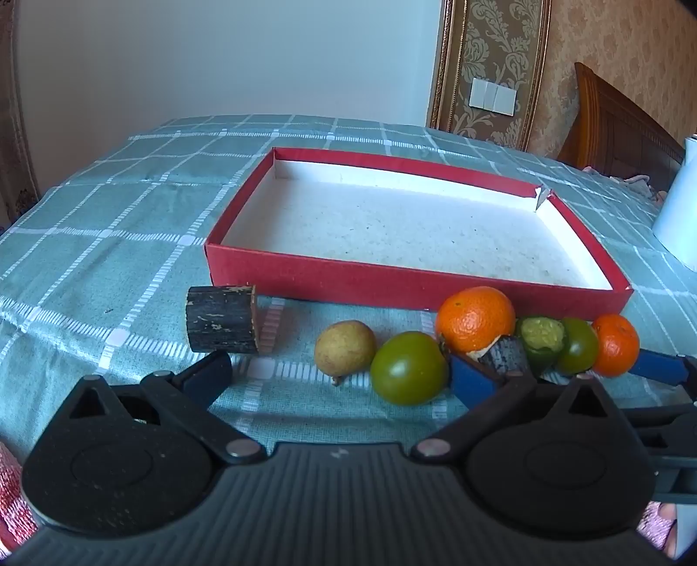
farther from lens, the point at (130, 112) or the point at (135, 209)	the point at (130, 112)
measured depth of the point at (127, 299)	18.1 cm
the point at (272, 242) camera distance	23.5 cm
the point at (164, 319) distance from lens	17.1 cm
